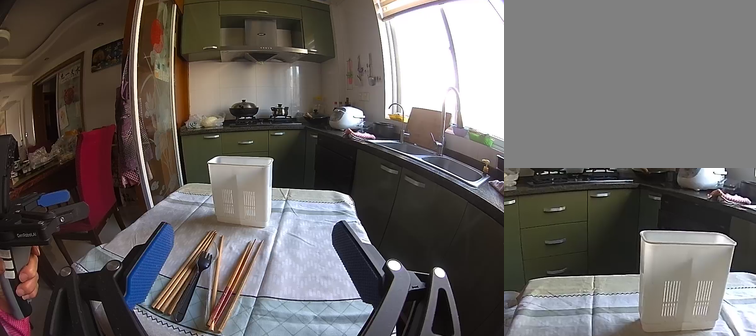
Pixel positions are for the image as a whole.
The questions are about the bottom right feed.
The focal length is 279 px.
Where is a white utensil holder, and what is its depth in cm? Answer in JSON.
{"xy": [686, 280], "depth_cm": 41.9}
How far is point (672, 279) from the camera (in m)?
0.416
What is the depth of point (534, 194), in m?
1.600
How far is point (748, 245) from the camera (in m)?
1.200
